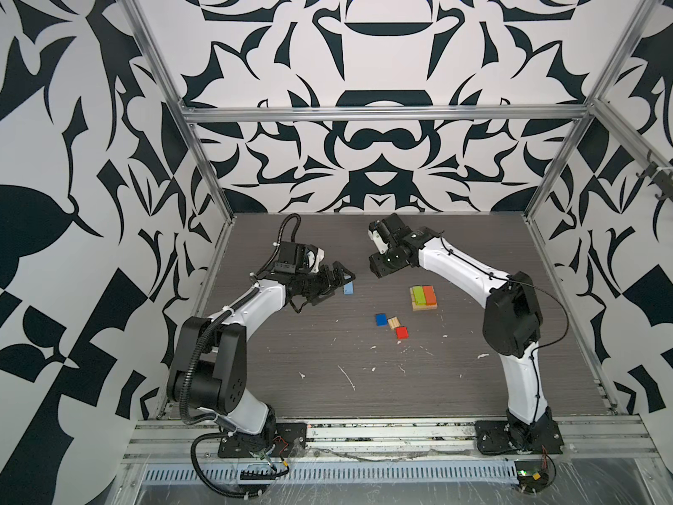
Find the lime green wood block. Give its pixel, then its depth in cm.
(418, 291), 99.2 cm
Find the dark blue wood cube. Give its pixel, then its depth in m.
(381, 320), 0.943 m
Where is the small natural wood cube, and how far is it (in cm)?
(394, 322), 93.5 cm
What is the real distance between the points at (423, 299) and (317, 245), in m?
0.361
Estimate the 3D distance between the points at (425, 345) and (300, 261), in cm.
43.7
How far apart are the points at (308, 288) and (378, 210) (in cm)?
57.4
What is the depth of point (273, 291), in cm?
61.9
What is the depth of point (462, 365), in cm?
87.0
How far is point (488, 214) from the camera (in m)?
1.266
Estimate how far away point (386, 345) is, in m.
0.906
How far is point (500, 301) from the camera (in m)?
0.523
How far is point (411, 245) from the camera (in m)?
0.676
